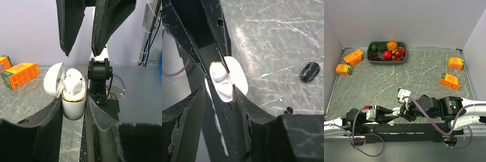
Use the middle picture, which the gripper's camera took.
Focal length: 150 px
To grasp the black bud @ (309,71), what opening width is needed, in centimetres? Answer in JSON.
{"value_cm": 3.8}
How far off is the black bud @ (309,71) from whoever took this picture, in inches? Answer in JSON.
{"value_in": 16.8}
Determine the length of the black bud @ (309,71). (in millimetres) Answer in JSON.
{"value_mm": 67}
